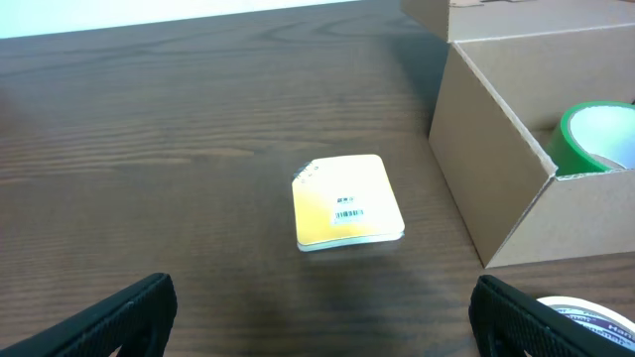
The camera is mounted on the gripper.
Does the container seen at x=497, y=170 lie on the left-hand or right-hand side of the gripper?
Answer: Right.
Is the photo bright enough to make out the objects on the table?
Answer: Yes, the photo is bright enough to make out the objects clearly.
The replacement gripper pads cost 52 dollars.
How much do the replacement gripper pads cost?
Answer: The replacement gripper pads cost 52 dollars.
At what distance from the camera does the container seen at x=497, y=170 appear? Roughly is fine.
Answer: 0.19 m.
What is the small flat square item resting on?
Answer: The small flat square item is resting on a dark wood-grain tabletop.
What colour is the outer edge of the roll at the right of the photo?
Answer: The outer edge of the roll is green.
